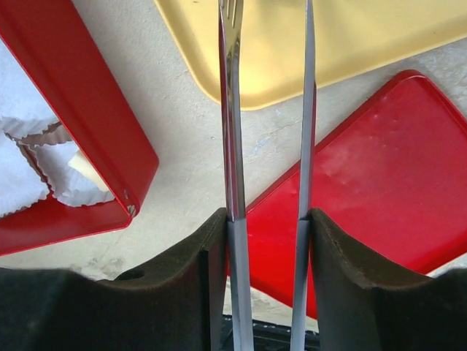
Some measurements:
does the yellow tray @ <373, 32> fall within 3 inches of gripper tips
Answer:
No
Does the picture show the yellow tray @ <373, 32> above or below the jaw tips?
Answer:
Above
